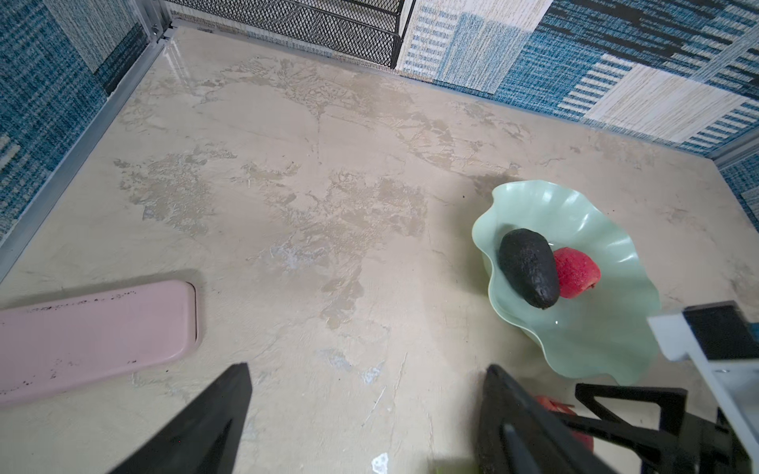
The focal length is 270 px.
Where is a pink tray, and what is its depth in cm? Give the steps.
Location: (75, 341)
Edges: (87, 295), (103, 378)
Size in pixels = sqrt((103 - 87)**2 + (378 - 295)**2) = 85 px
True size ~ 6.7 cm
Depth = focal length * true size / size in pixels = 270 * 6.7 / 85 = 21.3 cm
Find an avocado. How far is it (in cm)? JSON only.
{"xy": [525, 255], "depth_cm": 32.0}
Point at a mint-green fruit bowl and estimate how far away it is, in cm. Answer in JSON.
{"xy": [591, 333], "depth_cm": 32.2}
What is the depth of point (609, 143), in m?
0.540
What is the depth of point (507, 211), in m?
0.357
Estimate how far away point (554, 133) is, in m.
0.519
